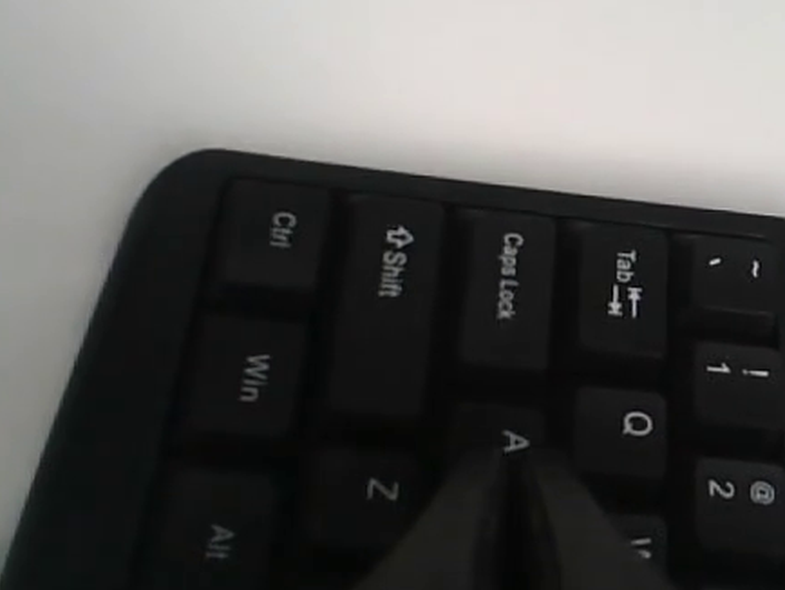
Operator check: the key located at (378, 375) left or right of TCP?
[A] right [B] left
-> B
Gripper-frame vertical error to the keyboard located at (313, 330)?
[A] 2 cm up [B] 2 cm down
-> A
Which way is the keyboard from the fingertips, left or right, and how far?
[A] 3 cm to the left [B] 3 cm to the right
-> A
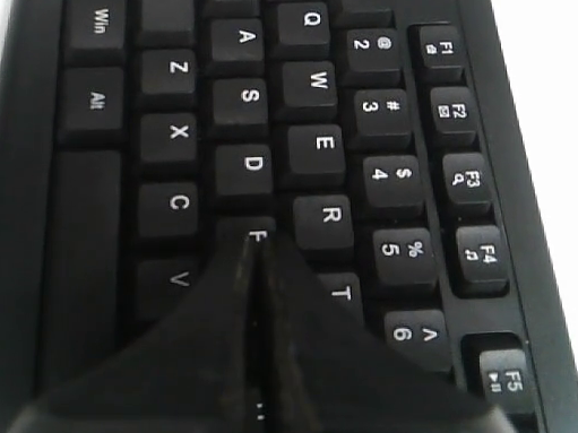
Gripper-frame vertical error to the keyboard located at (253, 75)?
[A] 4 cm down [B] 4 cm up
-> B
